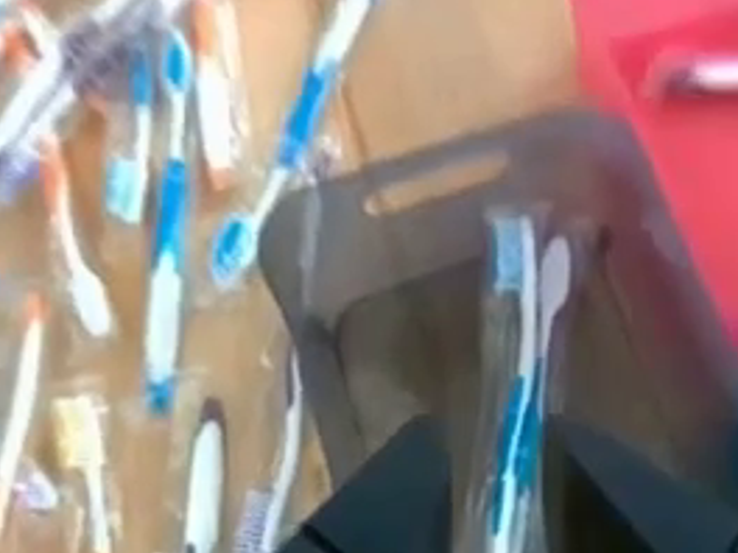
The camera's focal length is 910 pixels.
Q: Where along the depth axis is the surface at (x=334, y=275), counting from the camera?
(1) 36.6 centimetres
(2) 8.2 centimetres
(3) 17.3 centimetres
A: 1
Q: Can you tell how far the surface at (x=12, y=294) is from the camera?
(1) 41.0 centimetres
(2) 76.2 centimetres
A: 1
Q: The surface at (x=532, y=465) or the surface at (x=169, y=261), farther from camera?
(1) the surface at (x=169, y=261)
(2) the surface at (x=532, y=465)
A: 1
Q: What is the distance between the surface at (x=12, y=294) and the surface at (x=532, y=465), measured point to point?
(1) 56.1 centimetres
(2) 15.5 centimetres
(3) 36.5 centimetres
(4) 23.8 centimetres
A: 4
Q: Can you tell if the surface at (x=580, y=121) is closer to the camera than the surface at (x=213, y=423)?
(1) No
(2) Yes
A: 2
